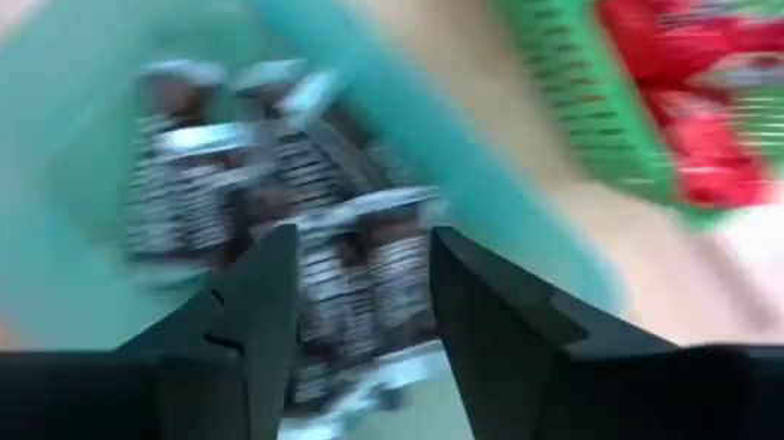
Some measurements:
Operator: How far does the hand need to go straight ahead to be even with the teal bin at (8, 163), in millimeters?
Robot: 82
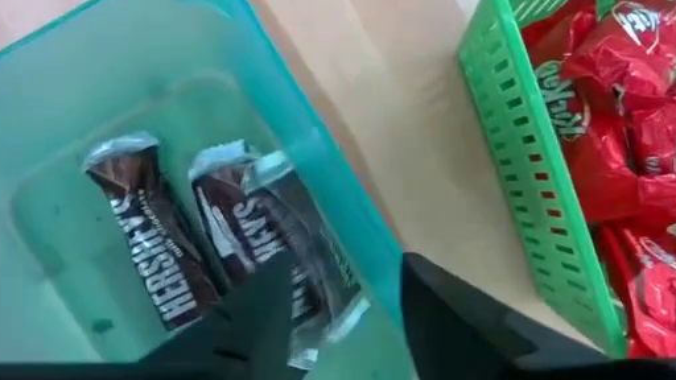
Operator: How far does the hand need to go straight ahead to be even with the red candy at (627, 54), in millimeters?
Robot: 59
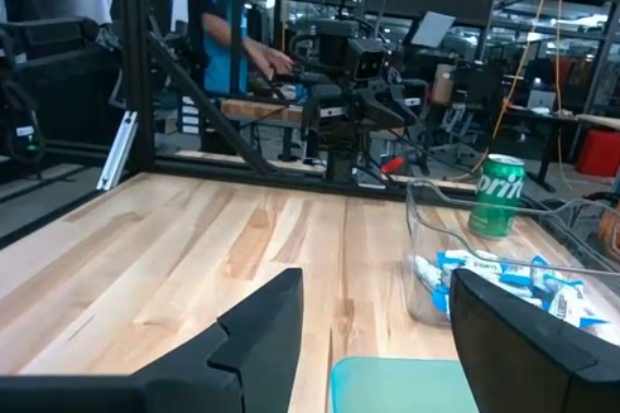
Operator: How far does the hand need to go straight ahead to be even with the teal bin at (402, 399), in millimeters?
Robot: 113
